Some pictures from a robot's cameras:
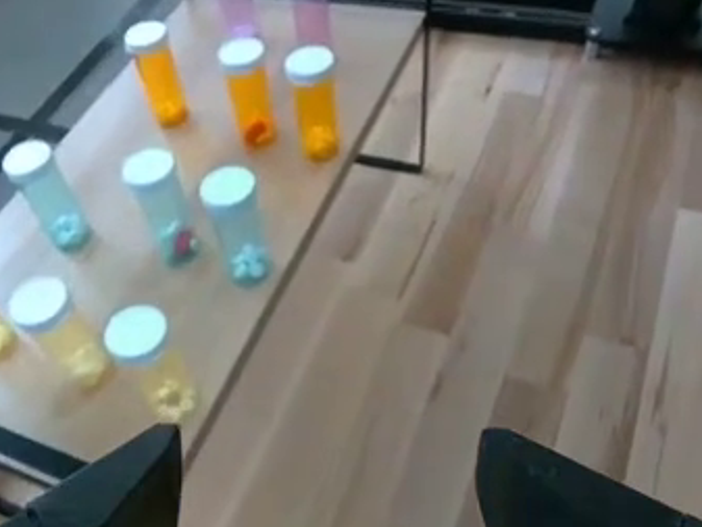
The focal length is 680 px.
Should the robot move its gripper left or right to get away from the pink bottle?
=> Right.
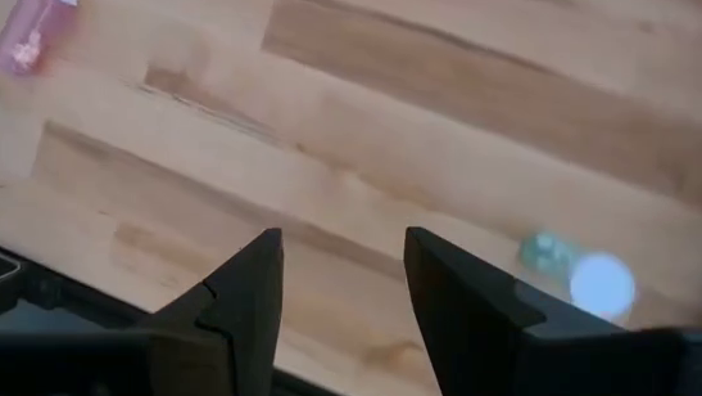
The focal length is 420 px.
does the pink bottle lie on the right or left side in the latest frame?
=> Left.
